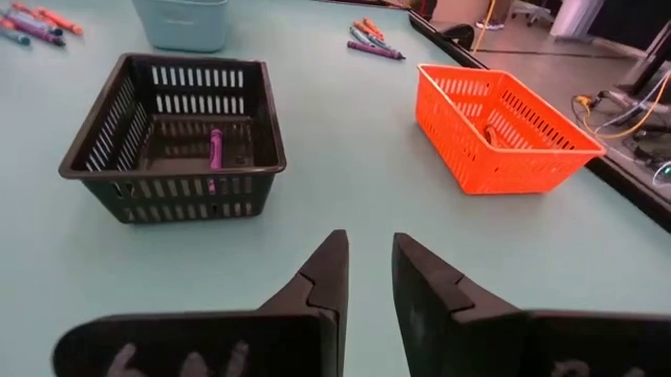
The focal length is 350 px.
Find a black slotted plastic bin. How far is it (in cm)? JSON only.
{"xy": [171, 97], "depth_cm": 29.5}
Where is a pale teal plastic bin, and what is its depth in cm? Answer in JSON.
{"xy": [182, 24], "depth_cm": 38.8}
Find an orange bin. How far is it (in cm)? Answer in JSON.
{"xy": [476, 104], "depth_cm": 38.4}
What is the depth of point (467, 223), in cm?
26.5
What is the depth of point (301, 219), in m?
0.241
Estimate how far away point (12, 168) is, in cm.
23.2
